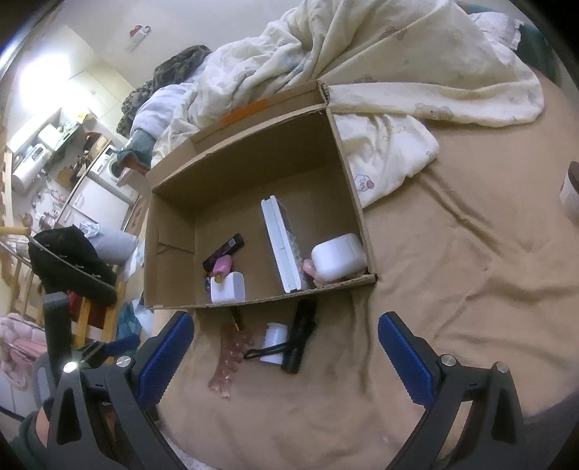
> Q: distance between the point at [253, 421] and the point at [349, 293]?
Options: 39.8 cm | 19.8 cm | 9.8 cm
19.8 cm
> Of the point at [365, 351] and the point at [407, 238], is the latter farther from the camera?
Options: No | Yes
Yes
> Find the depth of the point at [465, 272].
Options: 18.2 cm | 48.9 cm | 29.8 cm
18.2 cm
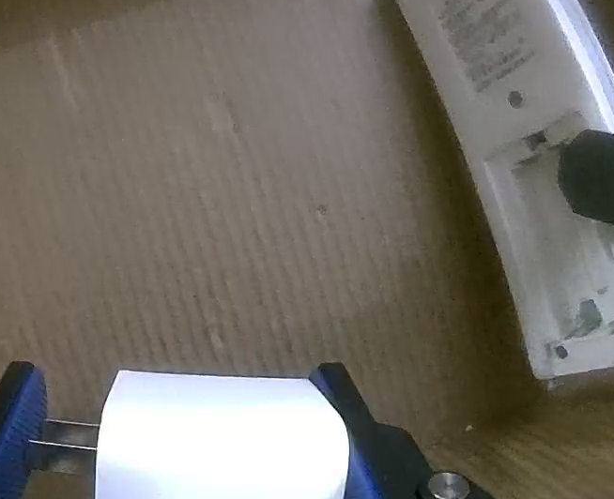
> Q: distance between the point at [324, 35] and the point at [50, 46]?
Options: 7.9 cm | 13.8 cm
7.9 cm
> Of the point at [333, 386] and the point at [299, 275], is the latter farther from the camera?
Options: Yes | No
Yes
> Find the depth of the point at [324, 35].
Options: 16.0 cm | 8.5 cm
16.0 cm
